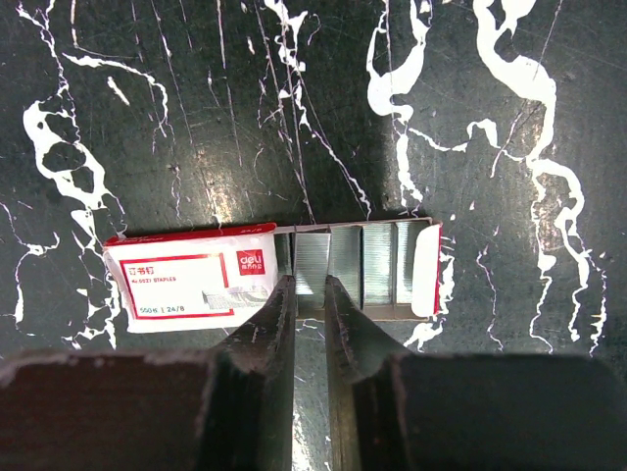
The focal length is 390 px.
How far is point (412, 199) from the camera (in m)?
0.148
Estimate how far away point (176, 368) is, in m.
0.033
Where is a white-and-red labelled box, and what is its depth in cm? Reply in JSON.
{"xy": [201, 279], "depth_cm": 15.0}
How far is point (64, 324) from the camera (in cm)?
17.3
